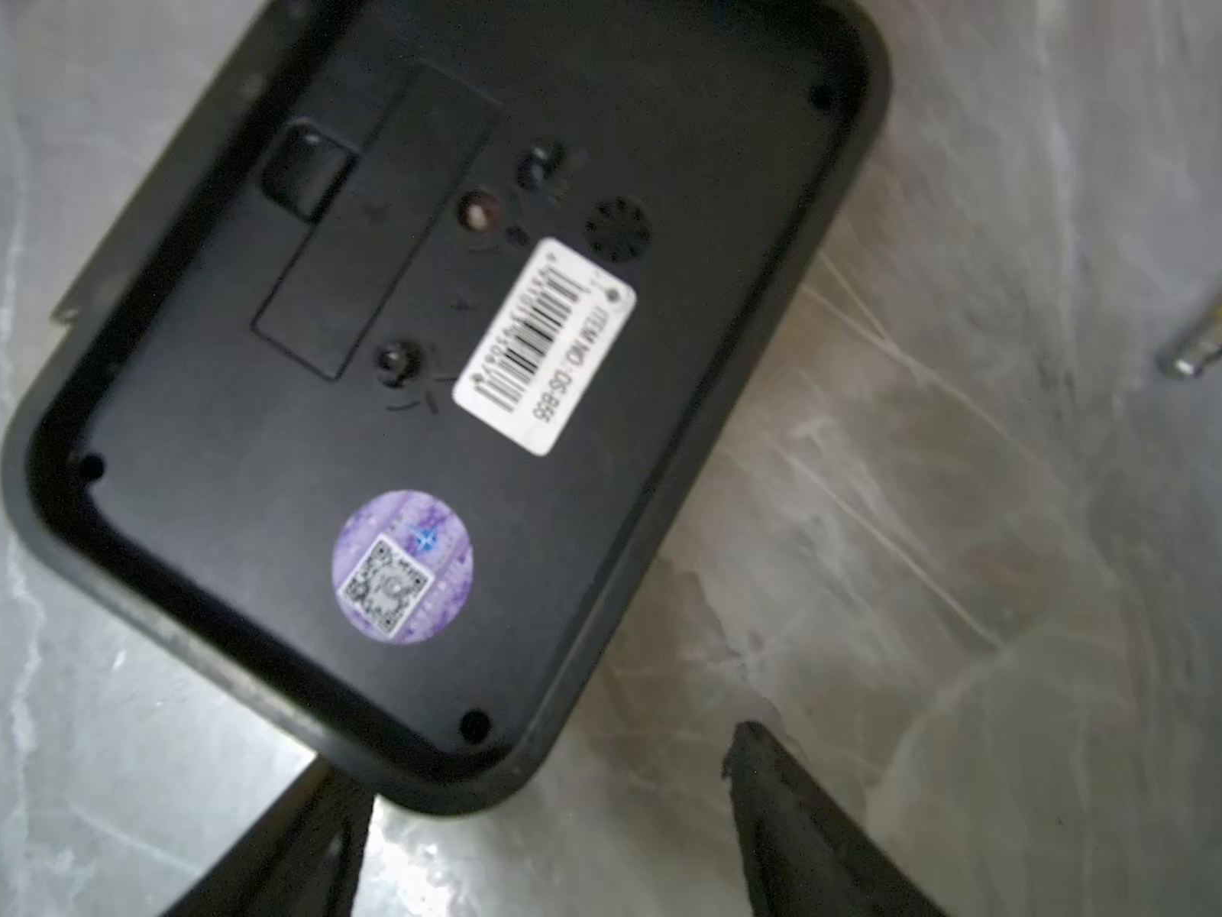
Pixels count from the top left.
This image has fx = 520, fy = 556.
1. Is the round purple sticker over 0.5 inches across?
yes
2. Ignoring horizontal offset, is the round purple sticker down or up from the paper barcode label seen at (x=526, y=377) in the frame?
down
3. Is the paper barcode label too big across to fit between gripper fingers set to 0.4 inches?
yes
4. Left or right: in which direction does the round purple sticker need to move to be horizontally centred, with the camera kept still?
right
